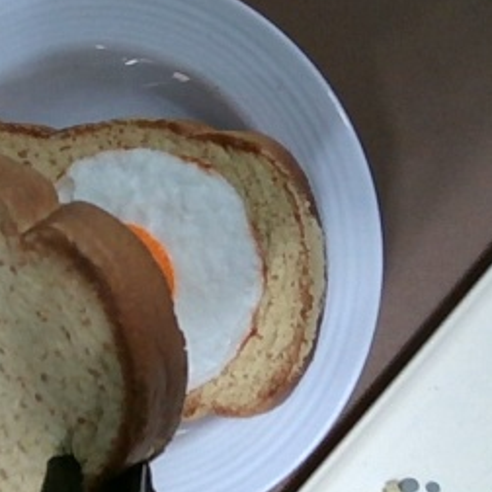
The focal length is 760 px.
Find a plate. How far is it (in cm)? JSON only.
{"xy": [299, 141], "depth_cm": 26.5}
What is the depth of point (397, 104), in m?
0.279
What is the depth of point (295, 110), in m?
0.265
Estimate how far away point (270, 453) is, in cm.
27.5
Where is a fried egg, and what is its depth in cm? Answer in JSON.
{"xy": [192, 239], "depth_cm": 25.7}
